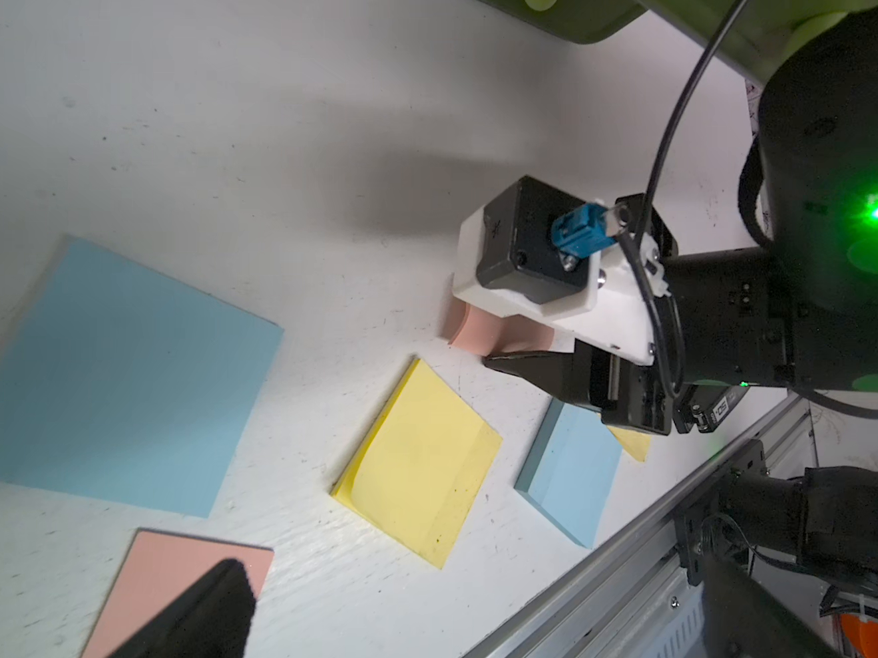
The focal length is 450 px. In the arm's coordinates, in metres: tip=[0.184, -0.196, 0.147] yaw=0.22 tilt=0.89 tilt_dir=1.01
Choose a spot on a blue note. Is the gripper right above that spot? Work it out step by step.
Blue note: at (110, 376)
Going straight down, the gripper lands at: (286, 479)
Gap right in the image: about -0.063 m
Gap up in the image: about 0.042 m
Image right, in the arm's axes = (cos(yaw), sin(yaw)) = (cos(0.22), sin(0.22)) = (0.976, 0.218)
Image up, in the arm's axes = (-sin(yaw), cos(yaw)) = (-0.218, 0.976)
Move = gap right * image right + gap up * image up = -0.063 * (0.976, 0.218) + 0.042 * (-0.218, 0.976) = (-0.071, 0.027) m
Goal = tip + move = (0.184, -0.196) + (-0.071, 0.027) = (0.113, -0.169) m
Distance to move = sqrt((-0.071)^2 + 0.027^2) = 0.076 m
Lined up (within 0.02 m)? 0.076 >= 0.02, so no
